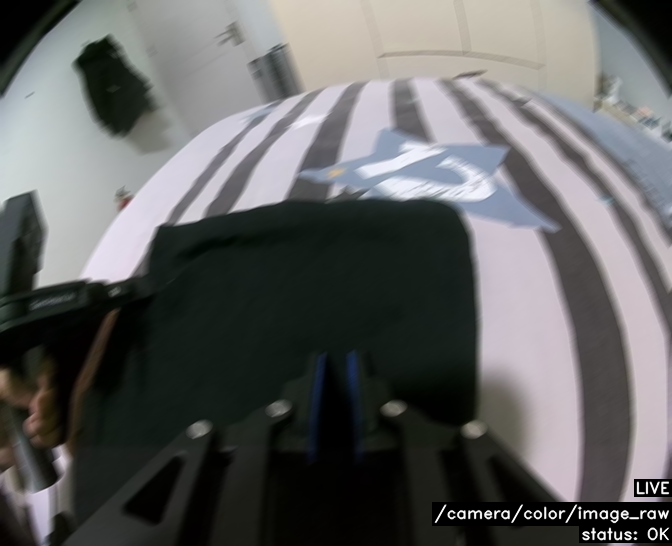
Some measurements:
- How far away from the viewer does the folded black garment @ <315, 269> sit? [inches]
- 5.8 inches
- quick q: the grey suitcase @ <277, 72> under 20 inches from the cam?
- No
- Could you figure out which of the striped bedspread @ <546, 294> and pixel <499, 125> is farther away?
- Pixel <499, 125>
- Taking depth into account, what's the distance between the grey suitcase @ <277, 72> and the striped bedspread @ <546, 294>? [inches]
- 55.5 inches
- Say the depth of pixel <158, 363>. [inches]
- 5.5 inches
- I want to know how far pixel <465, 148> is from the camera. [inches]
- 8.1 inches
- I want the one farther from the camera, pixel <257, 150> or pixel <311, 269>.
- Pixel <257, 150>
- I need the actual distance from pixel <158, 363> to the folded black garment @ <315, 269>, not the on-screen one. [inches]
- 4.9 inches
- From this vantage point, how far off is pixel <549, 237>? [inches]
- 5.0 inches
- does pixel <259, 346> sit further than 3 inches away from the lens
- Yes
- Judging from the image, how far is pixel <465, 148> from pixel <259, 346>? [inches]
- 9.8 inches
